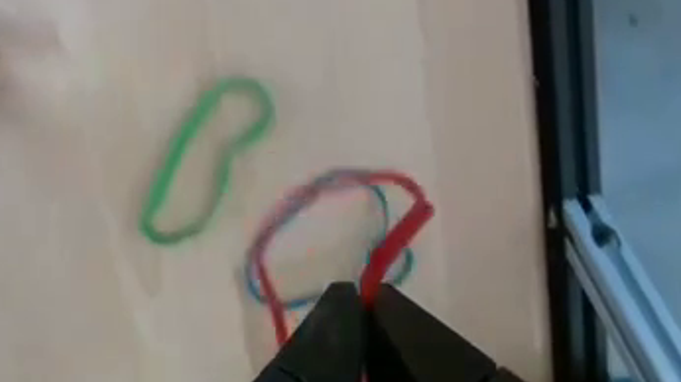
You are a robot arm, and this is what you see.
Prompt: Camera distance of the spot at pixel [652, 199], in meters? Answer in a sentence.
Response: The z-distance from the camera to the spot at pixel [652, 199] is 0.312 m.

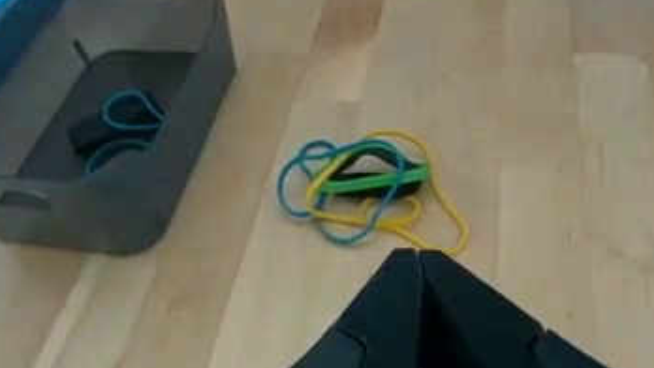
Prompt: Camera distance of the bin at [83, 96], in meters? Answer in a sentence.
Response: The z-distance from the camera to the bin at [83, 96] is 0.449 m.

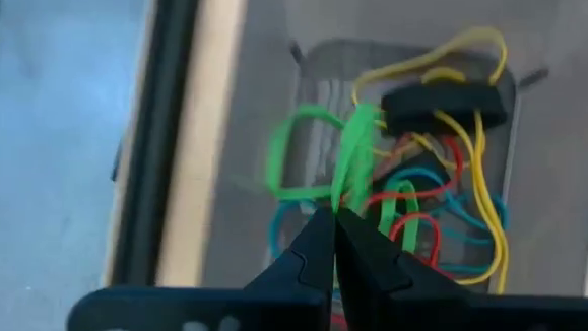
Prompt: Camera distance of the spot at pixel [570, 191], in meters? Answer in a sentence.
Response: The z-distance from the camera to the spot at pixel [570, 191] is 0.172 m.

